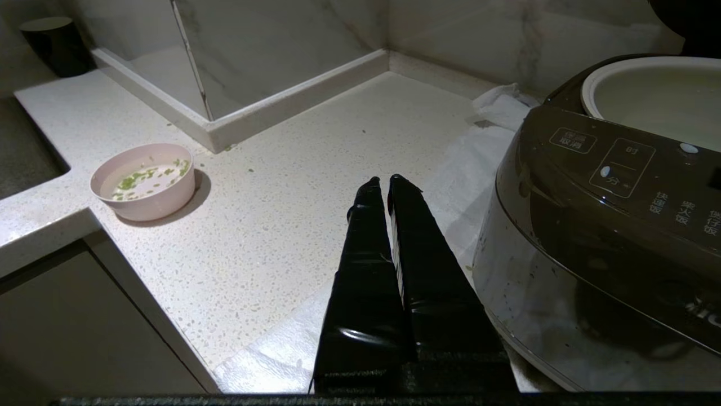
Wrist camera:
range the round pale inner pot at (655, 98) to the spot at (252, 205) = 469 mm
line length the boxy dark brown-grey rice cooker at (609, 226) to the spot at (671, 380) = 97 mm
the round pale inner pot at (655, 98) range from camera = 372 mm
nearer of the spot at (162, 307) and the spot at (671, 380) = the spot at (671, 380)
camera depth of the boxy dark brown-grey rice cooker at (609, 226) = 174 mm
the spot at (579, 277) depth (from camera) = 196 mm
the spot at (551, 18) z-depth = 535 mm
